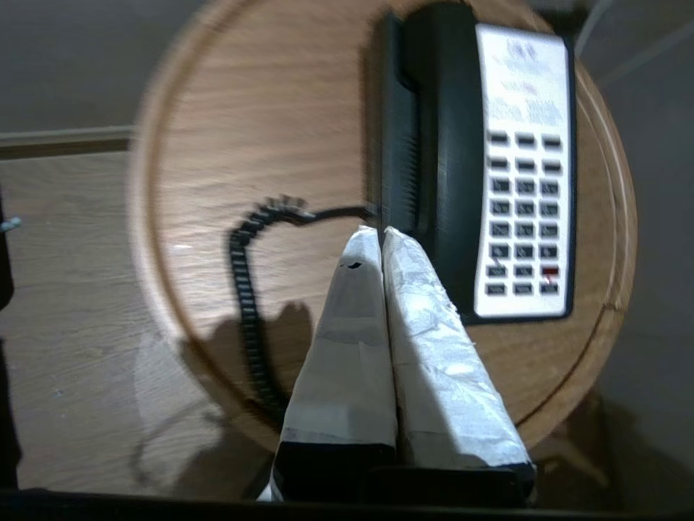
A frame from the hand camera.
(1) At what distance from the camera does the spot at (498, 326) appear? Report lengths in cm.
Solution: Estimated at 36.9 cm.
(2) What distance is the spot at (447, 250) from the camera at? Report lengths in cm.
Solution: Around 28.4 cm.
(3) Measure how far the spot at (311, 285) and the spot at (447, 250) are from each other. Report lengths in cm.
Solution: 10.3 cm or so.
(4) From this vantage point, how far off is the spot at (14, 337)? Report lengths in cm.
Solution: The depth is 79.5 cm.
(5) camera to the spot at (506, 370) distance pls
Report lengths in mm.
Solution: 367 mm from the camera.
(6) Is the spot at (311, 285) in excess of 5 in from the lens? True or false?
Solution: true
